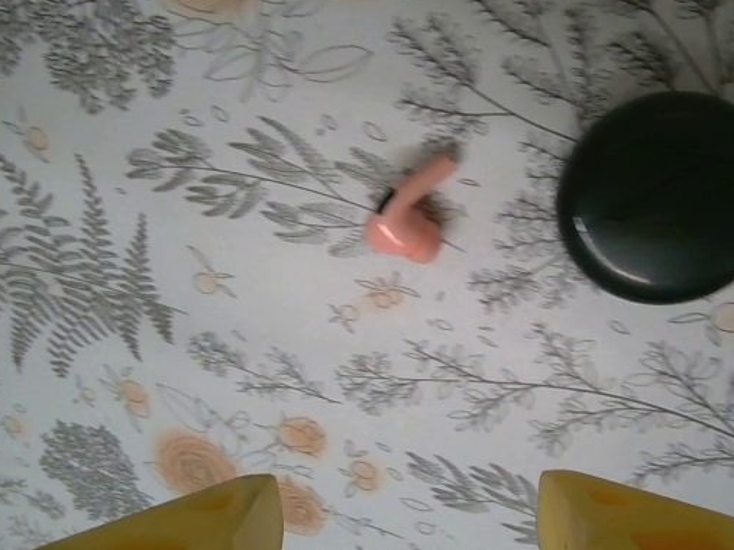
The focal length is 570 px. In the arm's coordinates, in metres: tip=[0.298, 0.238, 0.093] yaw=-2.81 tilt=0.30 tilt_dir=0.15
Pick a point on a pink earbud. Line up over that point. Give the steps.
Pink earbud: at (411, 219)
Going straight down, the gripper lands at: (485, 301)
Gap right in the image: about -0.019 m
Gap up in the image: about 0.027 m
Image right, in the arm's axes = (cos(yaw), sin(yaw)) = (cos(-2.81), sin(-2.81)) = (-0.946, -0.326)
Image up, in the arm's axes = (-sin(yaw), cos(yaw)) = (0.326, -0.946)
Move = gap right * image right + gap up * image up = -0.019 * (-0.946, -0.326) + 0.027 * (0.326, -0.946) = (0.027, -0.019) m
Goal = tip + move = (0.298, 0.238) + (0.027, -0.019) = (0.325, 0.219) m
Distance to move = sqrt(0.027^2 + (-0.019)^2) = 0.033 m
Already lined up (within 0.02 m)? 0.033 >= 0.02, so no
